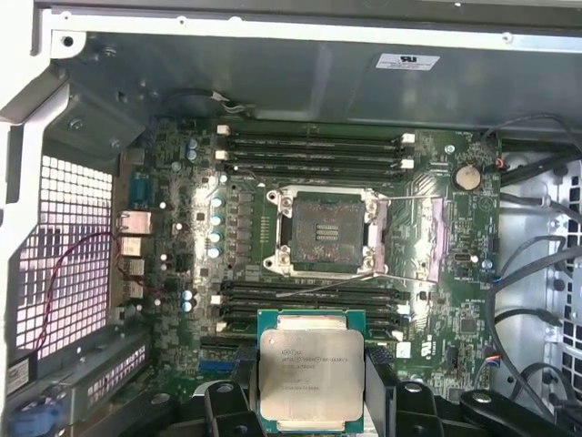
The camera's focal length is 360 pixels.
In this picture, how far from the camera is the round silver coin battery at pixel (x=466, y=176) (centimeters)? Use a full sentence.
Along the camera's viewing axis, the round silver coin battery at pixel (x=466, y=176) is 29.6 cm out.
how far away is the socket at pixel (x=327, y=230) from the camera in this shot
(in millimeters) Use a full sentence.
Seen from the camera, the socket at pixel (x=327, y=230) lies at a depth of 300 mm.
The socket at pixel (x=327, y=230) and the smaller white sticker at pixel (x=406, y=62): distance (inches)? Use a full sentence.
From the socket at pixel (x=327, y=230) to the smaller white sticker at pixel (x=406, y=62) it is 5.7 in.
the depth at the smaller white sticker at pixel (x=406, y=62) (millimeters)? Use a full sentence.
Along the camera's viewing axis, the smaller white sticker at pixel (x=406, y=62) is 193 mm out.
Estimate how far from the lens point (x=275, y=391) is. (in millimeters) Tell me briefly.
The distance from the camera to point (x=275, y=391) is 145 mm.
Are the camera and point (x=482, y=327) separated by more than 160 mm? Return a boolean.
True
